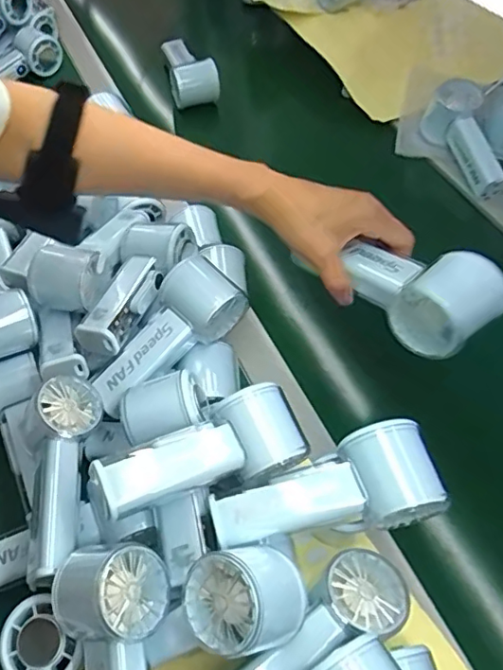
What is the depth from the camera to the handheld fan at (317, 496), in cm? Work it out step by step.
Opposite edges: (215, 538), (432, 461)
Physical size across the line of sight ≈ 15.8 cm
Size in the image = √((432 - 215)² + (538 - 461)²) = 230 px
Focal length ≈ 550 px
Distance = focal length · physical size / size in the image = 550 · 15.8 / 230 = 37.8 cm
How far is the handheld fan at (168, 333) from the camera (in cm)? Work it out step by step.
Opposite edges: (226, 275), (104, 409)
Physical size across the line of sight ≈ 16.0 cm
Size in the image = √((226 - 104)² + (409 - 275)²) = 181 px
Distance = focal length · physical size / size in the image = 550 · 16.0 / 181 = 48.6 cm
